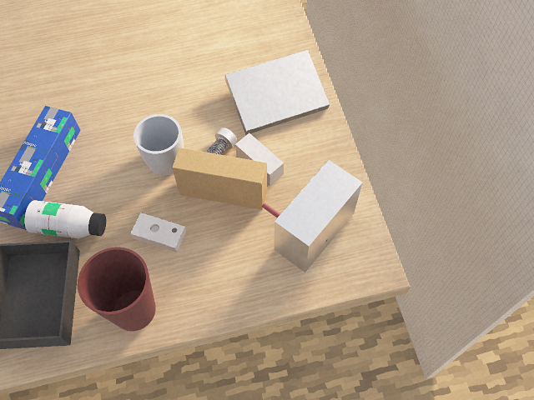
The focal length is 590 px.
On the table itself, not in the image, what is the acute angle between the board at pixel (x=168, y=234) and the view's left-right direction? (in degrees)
approximately 19 deg
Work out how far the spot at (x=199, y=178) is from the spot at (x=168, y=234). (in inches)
approximately 3.4 inches
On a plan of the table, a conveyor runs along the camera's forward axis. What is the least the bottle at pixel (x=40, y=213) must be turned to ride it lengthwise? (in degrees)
approximately 82 deg
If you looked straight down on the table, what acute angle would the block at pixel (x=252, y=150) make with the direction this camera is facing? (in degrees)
approximately 44 deg
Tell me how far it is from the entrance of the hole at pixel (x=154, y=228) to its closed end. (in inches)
approximately 0.2 inches
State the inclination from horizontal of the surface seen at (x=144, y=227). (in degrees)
approximately 0 deg
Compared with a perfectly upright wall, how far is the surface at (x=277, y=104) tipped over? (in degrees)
approximately 74 deg
